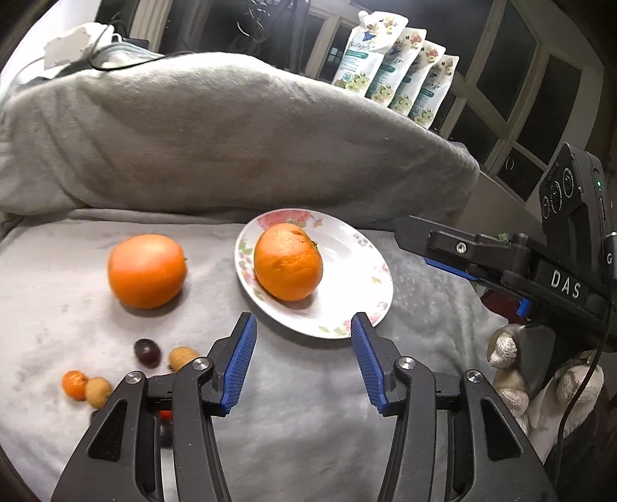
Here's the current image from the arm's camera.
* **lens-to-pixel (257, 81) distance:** 18 cm.
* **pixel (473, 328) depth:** 29 cm.
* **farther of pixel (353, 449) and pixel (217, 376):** Pixel (353, 449).
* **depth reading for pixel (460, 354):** 24 cm.
